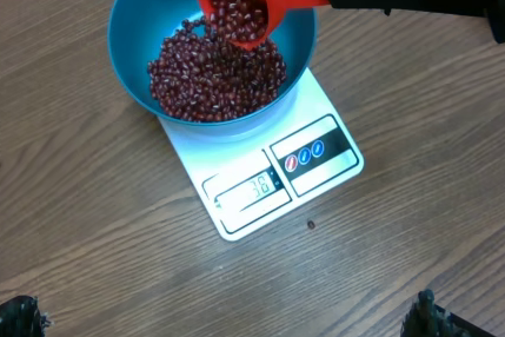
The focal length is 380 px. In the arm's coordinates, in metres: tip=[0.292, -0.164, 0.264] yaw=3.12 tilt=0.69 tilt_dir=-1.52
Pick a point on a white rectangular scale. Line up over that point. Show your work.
White rectangular scale: pixel (321, 147)
Going straight down, the gripper lands at: (245, 287)
Error right in the picture ≈ 0.073 m
Error up in the picture ≈ 0.128 m
Picture right, in the arm's axes = (cos(yaw), sin(yaw)) = (cos(3.12), sin(3.12)) = (-1.000, 0.022)
Picture up, in the arm's axes = (-sin(yaw), cos(yaw)) = (-0.022, -1.000)
Move = error right · picture right + error up · picture up = 0.073 · (-1.000, 0.022) + 0.128 · (-0.022, -1.000) = (-0.076, -0.126) m
Target = tip + move = (0.292, -0.164) + (-0.076, -0.126) = (0.216, -0.290) m
Distance to move = √((-0.076)² + (-0.126)²) = 0.147 m
Lined up already (within 0.02 m)? 0.147 ≥ 0.02, so no
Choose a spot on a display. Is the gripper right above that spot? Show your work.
Display: pixel (251, 186)
Going straight down, the gripper lands at: (245, 287)
Error right in the picture ≈ 0.006 m
Error up in the picture ≈ 0.091 m
Picture right, in the arm's axes = (cos(yaw), sin(yaw)) = (cos(3.12), sin(3.12)) = (-1.000, 0.022)
Picture up, in the arm's axes = (-sin(yaw), cos(yaw)) = (-0.022, -1.000)
Move = error right · picture right + error up · picture up = 0.006 · (-1.000, 0.022) + 0.091 · (-0.022, -1.000) = (-0.008, -0.091) m
Target = tip + move = (0.292, -0.164) + (-0.008, -0.091) = (0.284, -0.255) m
Distance to move = √((-0.008)² + (-0.091)²) = 0.091 m
Lined up (within 0.02 m)? 0.091 ≥ 0.02, so no
